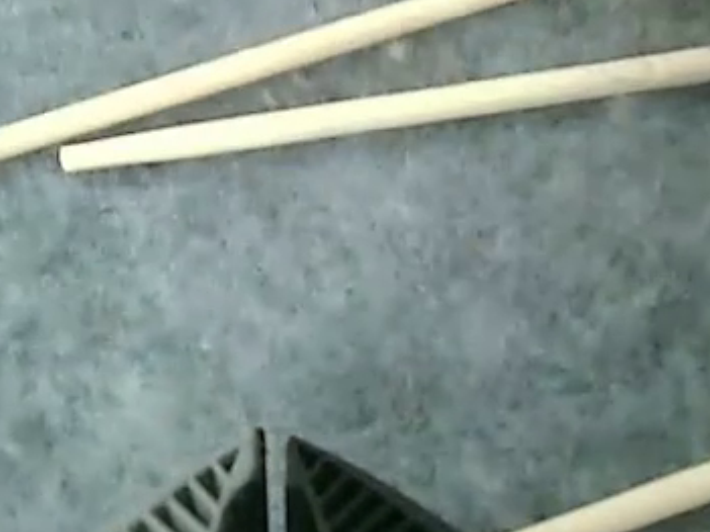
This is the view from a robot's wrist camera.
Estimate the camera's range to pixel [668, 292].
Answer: The camera is 15.4 centimeters from pixel [668, 292].
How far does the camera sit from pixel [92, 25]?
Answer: I'd say 17.2 centimeters.
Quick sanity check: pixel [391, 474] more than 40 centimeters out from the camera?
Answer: No.
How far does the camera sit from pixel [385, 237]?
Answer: Somewhere near 15.9 centimeters.
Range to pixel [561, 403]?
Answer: It's about 15.1 centimeters away.
